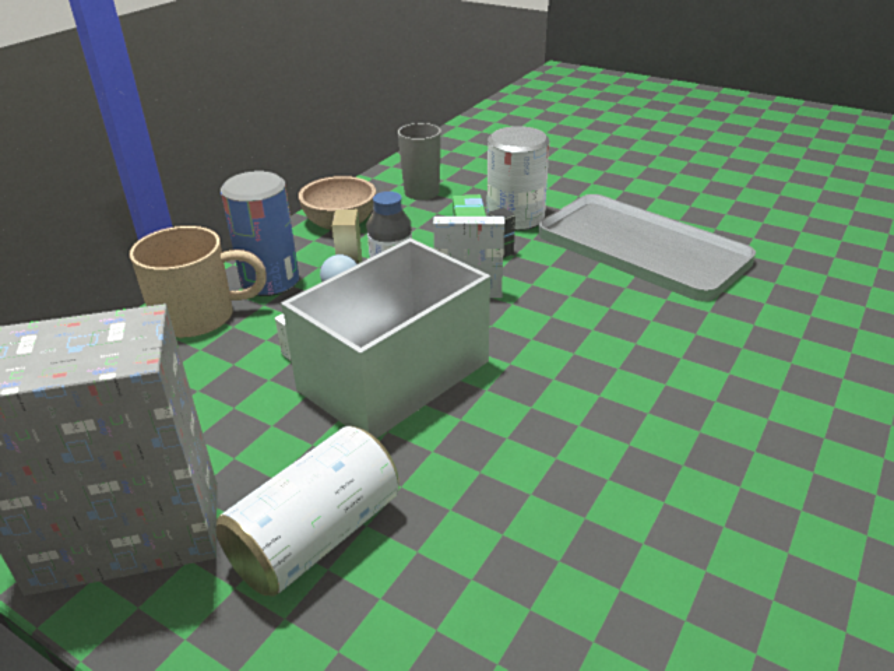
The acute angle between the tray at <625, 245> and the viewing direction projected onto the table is 46 deg.
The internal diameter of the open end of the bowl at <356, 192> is 3 in.
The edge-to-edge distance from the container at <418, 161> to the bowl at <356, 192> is 2 in.
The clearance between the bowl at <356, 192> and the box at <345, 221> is 2 in.
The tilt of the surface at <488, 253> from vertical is 0 deg.
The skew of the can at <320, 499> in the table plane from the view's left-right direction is 49 deg.
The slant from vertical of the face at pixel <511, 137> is 90 deg.
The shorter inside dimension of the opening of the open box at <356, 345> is 4 in.
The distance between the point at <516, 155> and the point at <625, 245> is 7 in.
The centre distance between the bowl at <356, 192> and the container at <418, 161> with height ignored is 5 in.
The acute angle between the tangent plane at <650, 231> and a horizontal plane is 1 deg.
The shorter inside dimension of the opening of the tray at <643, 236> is 5 in.
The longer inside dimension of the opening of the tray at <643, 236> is 9 in.
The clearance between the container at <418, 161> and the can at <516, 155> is 3 in.
